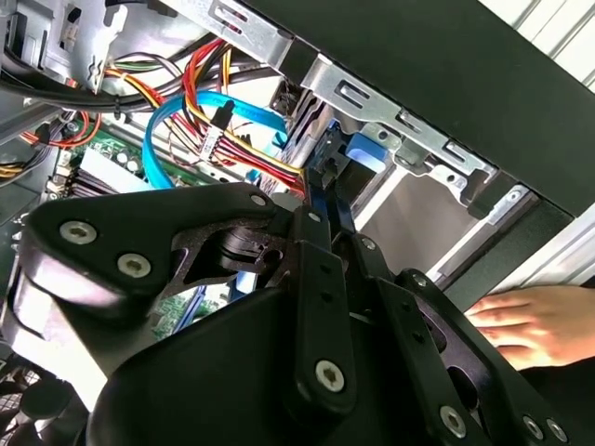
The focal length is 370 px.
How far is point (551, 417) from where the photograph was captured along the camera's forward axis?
0.084m

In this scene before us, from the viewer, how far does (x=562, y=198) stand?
0.142 m

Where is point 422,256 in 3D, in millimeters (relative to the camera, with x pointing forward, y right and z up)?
(216, 74, -21)

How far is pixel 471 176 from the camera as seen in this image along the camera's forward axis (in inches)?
6.02

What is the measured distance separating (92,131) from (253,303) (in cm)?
25.8

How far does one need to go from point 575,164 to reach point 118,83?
0.980 ft

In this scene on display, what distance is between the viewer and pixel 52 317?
6.8 cm

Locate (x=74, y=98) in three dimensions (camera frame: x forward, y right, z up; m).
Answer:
(0.220, -0.134, 0.074)

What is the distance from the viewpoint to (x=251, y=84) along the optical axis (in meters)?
0.285

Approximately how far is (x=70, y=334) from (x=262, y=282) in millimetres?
62

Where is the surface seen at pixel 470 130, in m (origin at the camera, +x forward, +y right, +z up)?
(0.129, 0.062, 0.032)

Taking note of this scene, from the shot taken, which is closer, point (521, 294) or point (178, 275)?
point (178, 275)

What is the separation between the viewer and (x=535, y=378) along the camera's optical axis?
49.3 cm

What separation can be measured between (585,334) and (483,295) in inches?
12.19

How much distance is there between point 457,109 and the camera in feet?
0.411

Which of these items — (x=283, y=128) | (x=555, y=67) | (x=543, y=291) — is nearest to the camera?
(x=555, y=67)

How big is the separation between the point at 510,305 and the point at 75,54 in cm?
44.3

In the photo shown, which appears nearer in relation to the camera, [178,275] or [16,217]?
[178,275]

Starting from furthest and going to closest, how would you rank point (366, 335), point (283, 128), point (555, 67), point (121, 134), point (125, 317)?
point (121, 134), point (283, 128), point (555, 67), point (366, 335), point (125, 317)

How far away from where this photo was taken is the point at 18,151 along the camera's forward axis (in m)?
0.308

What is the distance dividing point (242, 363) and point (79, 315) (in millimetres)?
31

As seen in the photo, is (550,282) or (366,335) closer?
(366,335)

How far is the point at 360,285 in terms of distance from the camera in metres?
0.108
